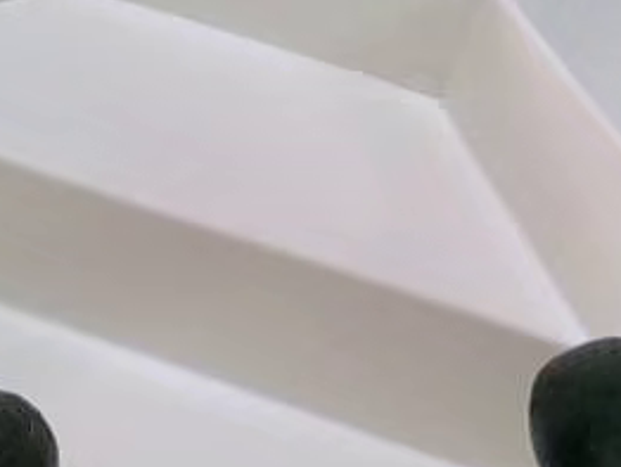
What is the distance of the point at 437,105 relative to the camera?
0.195 meters

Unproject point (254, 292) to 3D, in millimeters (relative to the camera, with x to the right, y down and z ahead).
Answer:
(-8, 8, 129)

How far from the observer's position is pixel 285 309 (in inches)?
5.10

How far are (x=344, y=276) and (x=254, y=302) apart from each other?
1.3cm

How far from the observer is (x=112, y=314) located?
0.446 ft

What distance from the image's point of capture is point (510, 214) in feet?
0.560

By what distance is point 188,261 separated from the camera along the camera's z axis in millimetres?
130

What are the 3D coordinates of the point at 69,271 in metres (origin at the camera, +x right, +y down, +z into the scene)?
(-0.035, 0.005, 0.135)

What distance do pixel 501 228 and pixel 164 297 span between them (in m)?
0.064

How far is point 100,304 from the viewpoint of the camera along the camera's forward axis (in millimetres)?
136

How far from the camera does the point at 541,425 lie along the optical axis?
0.097 meters

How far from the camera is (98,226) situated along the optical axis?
0.133 m

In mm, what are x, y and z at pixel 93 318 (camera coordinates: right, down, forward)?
(-32, 12, 137)

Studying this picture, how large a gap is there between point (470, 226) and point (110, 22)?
8.6cm

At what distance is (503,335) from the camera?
12.3cm
